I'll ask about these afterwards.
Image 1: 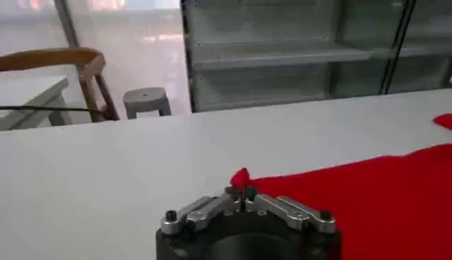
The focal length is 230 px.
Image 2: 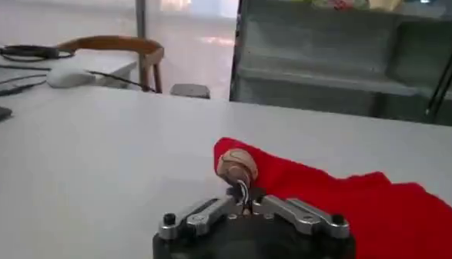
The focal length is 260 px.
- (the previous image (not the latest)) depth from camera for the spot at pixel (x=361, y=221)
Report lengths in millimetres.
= 201
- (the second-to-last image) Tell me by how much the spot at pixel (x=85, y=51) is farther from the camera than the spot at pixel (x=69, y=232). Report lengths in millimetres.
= 1089
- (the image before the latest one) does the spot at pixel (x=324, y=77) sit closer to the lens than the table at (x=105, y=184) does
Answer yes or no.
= no
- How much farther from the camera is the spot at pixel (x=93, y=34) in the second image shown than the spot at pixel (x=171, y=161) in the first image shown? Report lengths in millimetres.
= 1568
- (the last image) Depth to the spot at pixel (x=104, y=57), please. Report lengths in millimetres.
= 925
